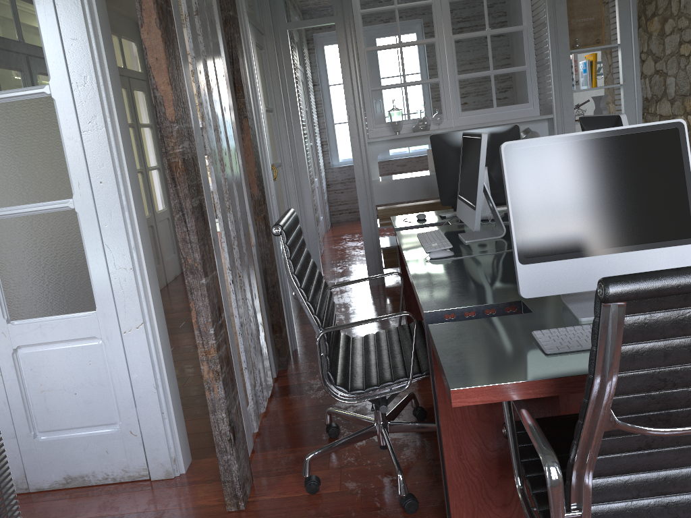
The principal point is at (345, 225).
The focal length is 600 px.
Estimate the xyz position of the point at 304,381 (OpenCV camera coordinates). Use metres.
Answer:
(-0.22, 0.84, 3.24)

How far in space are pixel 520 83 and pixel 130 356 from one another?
3950 mm

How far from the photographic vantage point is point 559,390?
1.27 m

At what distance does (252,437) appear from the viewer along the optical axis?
2.58 meters

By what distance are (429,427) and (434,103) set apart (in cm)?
336

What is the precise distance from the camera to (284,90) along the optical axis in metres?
4.74

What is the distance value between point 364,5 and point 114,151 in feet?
10.9

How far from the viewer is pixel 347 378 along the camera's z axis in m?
2.13

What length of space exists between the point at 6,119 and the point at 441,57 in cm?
360

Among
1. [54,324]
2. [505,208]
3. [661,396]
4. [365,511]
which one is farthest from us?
[505,208]

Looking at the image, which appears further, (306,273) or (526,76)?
(526,76)

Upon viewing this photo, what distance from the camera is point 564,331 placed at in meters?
1.47

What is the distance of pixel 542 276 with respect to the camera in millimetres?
1572

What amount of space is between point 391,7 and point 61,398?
12.8 feet

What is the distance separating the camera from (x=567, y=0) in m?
4.73

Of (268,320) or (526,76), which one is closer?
(268,320)

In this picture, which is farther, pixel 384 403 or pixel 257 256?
pixel 257 256

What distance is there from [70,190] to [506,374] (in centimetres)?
177

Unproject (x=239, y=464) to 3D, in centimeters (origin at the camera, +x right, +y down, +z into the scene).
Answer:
(-38, 87, 218)

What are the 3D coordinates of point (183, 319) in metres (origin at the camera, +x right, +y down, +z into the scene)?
(-1.29, 0.75, 4.75)

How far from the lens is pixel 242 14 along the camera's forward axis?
11.2 ft

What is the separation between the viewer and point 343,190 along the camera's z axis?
8657 millimetres

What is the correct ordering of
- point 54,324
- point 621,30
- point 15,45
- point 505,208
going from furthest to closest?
point 621,30
point 505,208
point 54,324
point 15,45
